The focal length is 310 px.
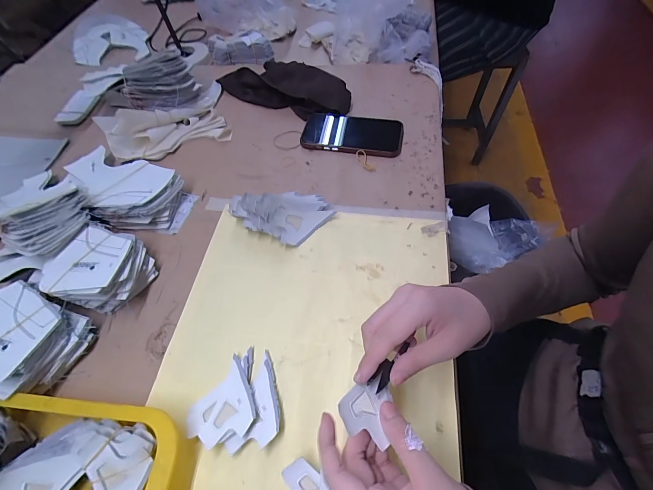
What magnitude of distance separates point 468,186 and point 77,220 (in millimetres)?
939

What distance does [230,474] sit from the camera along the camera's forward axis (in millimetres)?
287

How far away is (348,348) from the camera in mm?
338

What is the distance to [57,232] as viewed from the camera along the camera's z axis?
0.378 m

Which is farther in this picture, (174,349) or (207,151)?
(207,151)

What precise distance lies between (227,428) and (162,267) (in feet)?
0.719

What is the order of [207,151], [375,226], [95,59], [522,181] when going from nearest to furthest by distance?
[375,226] < [207,151] < [95,59] < [522,181]

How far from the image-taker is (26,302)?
34.5cm

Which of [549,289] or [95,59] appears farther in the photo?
[95,59]

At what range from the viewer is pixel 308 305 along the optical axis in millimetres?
367

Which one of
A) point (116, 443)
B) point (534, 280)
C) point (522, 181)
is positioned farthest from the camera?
point (522, 181)

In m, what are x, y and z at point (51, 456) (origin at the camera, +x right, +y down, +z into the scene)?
(-0.245, 0.188, 0.272)

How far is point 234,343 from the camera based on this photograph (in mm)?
348

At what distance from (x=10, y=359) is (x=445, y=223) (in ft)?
1.654

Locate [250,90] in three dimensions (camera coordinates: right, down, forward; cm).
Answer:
(-14.3, -29.3, 58.2)

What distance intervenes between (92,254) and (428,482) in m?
0.414

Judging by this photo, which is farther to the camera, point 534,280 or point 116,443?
point 534,280

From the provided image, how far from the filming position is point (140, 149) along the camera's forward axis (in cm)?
50.6

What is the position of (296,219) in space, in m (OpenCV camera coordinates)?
(-0.040, -0.034, 0.402)

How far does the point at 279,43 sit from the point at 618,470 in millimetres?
966

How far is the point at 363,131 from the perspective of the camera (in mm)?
509

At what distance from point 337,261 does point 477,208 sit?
0.718 metres

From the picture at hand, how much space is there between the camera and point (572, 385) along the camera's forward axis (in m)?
0.341
